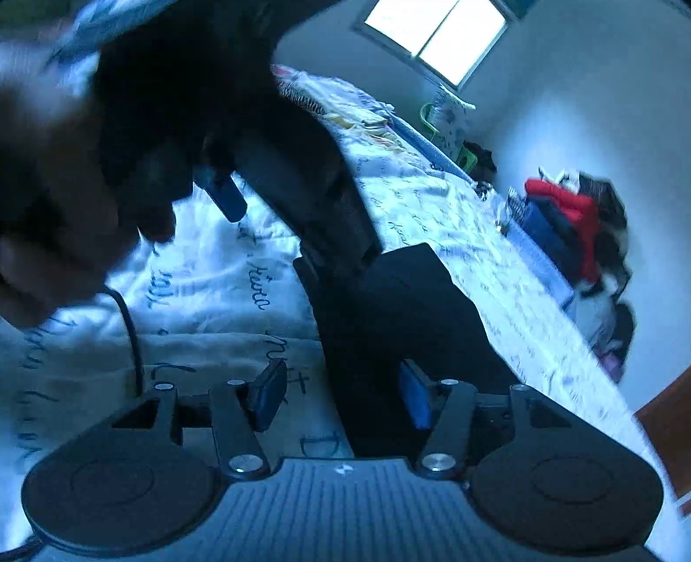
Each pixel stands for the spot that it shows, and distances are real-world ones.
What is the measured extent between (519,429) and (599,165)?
2796 millimetres

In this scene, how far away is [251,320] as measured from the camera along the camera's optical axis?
19.5 cm

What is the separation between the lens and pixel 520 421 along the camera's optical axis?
0.065 m

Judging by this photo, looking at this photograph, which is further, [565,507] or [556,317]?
[556,317]

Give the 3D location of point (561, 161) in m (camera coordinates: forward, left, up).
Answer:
(2.142, -1.763, 0.999)

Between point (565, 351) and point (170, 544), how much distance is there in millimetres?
619

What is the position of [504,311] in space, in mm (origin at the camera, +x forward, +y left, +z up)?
(435, -231, -43)

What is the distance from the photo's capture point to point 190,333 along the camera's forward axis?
16.6 cm

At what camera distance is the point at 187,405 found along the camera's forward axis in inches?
3.16

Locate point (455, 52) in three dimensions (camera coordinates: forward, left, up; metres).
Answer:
(2.078, -0.884, 1.861)

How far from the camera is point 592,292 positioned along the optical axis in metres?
1.602

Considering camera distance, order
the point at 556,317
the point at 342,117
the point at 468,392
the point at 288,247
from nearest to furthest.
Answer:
1. the point at 468,392
2. the point at 288,247
3. the point at 556,317
4. the point at 342,117

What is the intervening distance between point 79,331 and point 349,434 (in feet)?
0.500

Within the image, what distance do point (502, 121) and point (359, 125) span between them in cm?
239.6

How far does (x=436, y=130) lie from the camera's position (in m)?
2.089

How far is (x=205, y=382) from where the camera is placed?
0.151 m

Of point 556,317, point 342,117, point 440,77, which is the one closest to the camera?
point 556,317

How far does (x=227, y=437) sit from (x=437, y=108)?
2.581m

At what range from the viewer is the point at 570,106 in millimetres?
2016

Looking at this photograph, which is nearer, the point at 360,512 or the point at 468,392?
the point at 360,512

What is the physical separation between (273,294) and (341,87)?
120.7 centimetres

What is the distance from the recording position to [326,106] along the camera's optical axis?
2.885 ft

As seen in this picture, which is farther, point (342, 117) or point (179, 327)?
point (342, 117)
